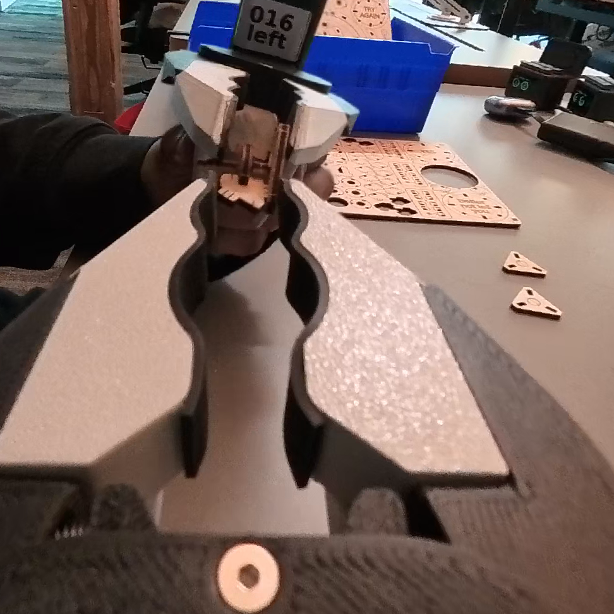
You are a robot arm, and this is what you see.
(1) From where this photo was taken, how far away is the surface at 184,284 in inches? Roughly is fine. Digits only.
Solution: 4
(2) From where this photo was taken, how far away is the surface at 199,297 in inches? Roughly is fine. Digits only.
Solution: 4
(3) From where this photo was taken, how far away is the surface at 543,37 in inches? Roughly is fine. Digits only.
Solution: 136
